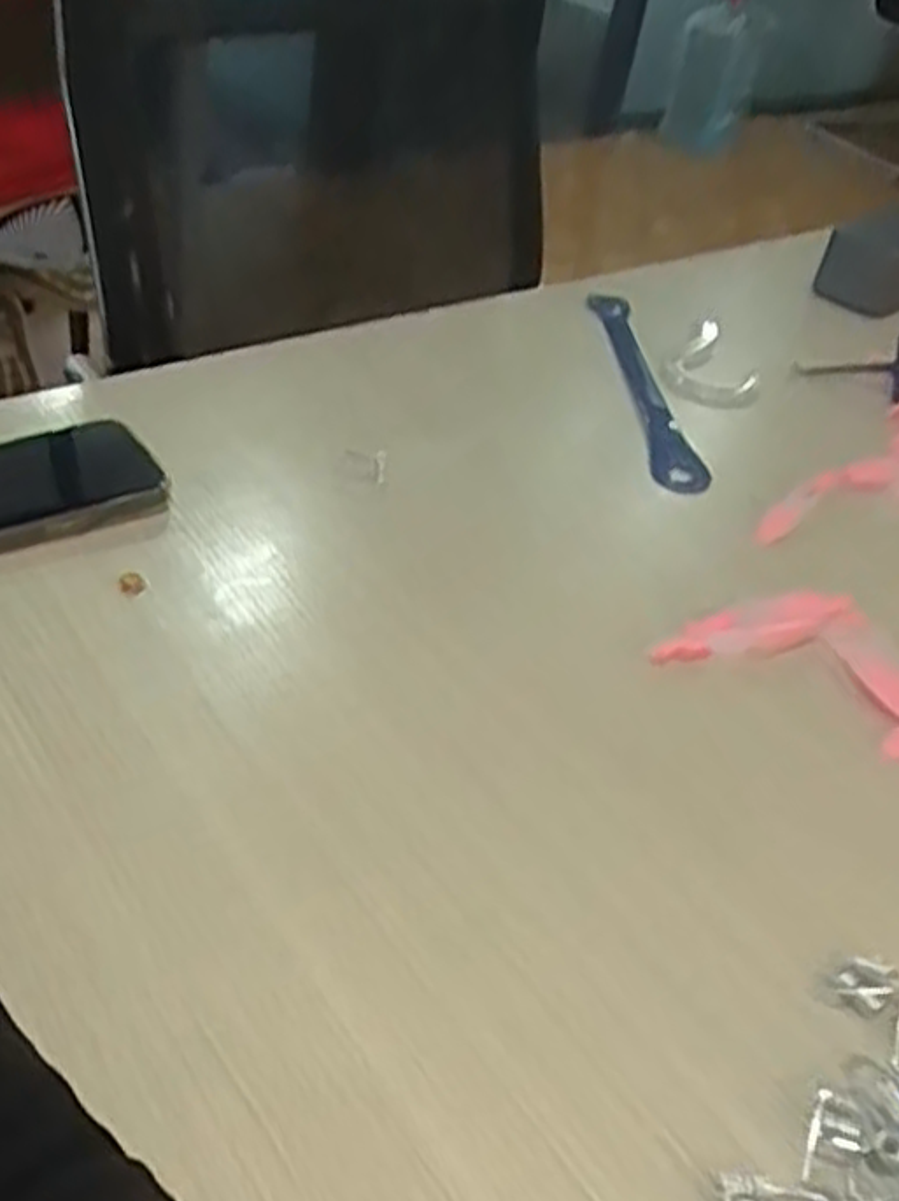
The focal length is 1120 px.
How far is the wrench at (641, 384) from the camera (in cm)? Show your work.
Opposite edges: (593, 294), (690, 495)
True size across the view ≈ 12.4 cm
Size in pixels = √((690 − 593)² + (495 − 294)²) = 223 px
Distance = focal length × true size ÷ size in pixels = 1120 × 12.4 ÷ 223 = 62.3 cm
